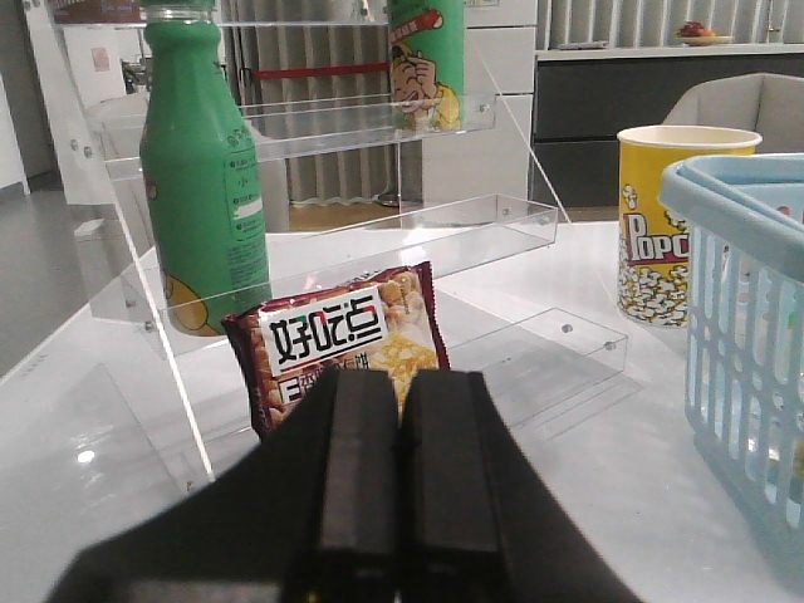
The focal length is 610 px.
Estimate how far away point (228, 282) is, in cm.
37.0
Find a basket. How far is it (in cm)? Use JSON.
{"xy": [741, 303], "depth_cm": 33.8}
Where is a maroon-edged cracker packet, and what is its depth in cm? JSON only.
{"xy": [341, 341], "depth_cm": 37.1}
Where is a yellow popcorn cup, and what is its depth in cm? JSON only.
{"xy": [660, 220], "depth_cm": 56.1}
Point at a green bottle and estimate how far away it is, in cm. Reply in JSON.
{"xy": [202, 189], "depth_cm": 34.7}
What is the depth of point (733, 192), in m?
0.321
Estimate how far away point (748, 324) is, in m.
0.332
